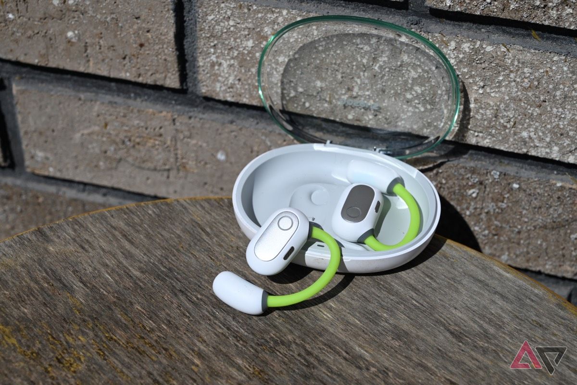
Q1. Is the charging case @ (348, 125) small enough across to fit a 4 centimeters opening? (Y/N)
A1. N

Q2. Before I go further, how long is the charging case @ (348, 125)? Use centimetres. Number only.
A2. 11.1

Q3. Of the open-ear earbud @ (274, 261) and the gray brick @ (133, 143), which sits deeper in the scene?
A3. gray brick

Q4. Depth of the charging case @ (348, 125) from the viewer? Use centimetres. Number only.
A4. 38.2

